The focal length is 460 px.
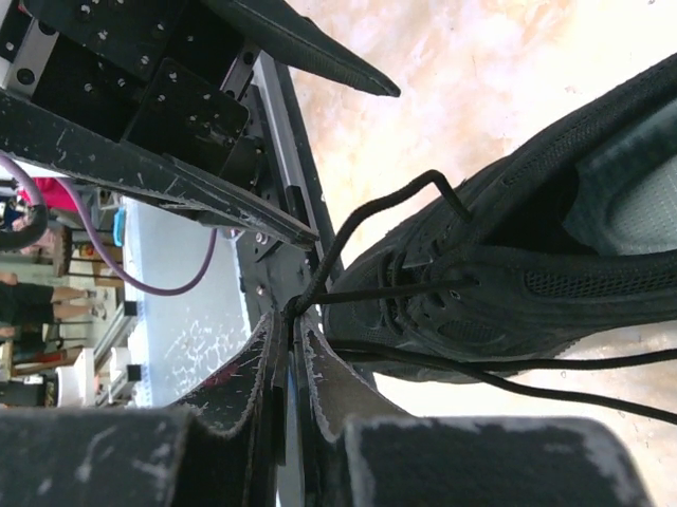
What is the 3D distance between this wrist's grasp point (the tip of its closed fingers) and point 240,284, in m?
0.362

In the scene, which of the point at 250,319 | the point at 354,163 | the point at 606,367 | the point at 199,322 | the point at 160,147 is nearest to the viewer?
the point at 160,147

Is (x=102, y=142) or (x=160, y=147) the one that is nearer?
(x=102, y=142)

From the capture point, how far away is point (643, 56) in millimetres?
220

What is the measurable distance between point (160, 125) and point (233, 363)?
5.23 inches

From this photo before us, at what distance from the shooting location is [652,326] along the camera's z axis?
0.209m

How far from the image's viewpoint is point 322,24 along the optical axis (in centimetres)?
42.6

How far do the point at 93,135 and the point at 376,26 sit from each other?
27.4 centimetres

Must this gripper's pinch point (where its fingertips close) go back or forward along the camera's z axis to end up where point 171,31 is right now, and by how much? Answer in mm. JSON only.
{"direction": "forward", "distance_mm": 28}

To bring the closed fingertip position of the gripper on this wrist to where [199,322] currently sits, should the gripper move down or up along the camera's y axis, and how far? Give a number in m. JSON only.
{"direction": "down", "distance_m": 0.070}

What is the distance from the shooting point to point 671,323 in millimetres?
204

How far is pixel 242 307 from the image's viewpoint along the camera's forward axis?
19.55 inches

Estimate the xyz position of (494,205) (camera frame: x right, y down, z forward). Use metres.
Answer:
(0.057, -0.018, 0.174)

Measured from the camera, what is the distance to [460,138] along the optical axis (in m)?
0.296

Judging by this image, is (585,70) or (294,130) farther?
(294,130)

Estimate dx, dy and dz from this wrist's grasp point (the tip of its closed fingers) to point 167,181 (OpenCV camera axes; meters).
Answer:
(-0.047, -0.048, 0.017)

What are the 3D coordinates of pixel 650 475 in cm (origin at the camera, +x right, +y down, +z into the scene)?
(13.4, 9.6, 20.6)

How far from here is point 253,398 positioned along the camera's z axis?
0.253 feet

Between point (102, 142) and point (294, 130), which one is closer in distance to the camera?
point (102, 142)

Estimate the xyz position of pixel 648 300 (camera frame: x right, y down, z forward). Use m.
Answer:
(0.091, 0.014, 0.141)

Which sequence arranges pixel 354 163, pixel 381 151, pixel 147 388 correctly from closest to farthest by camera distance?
pixel 381 151, pixel 354 163, pixel 147 388

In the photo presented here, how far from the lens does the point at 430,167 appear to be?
12.35 inches

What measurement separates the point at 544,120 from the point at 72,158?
9.08 inches

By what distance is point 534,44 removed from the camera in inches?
10.27

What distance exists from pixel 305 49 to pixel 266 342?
0.106 metres

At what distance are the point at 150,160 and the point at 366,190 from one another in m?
0.219

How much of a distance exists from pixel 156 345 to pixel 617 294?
0.709 meters
